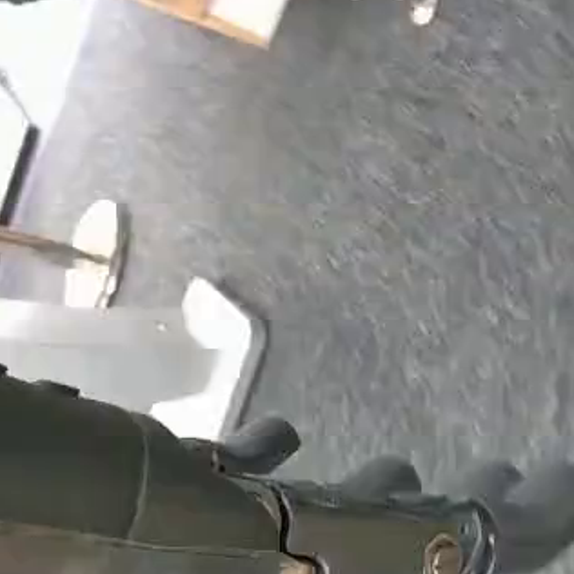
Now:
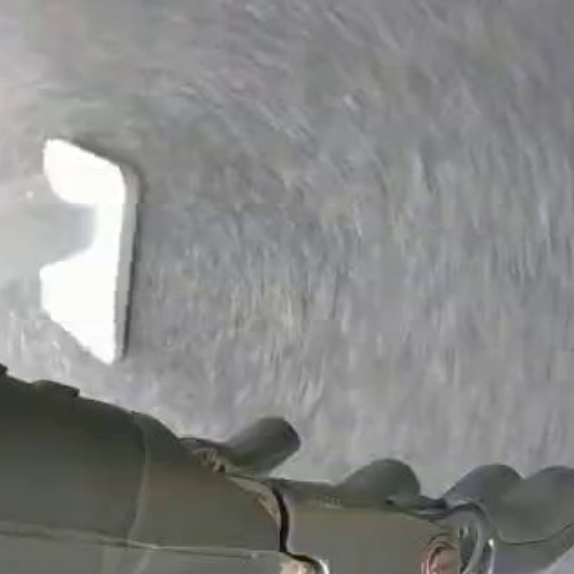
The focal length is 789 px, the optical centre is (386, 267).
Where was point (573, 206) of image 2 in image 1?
out of view
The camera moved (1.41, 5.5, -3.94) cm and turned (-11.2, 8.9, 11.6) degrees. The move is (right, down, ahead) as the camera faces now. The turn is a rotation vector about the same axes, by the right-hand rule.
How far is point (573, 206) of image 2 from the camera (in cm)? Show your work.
Match in image 1: out of view, so can't triangulate
Depth ~ 60.7 cm
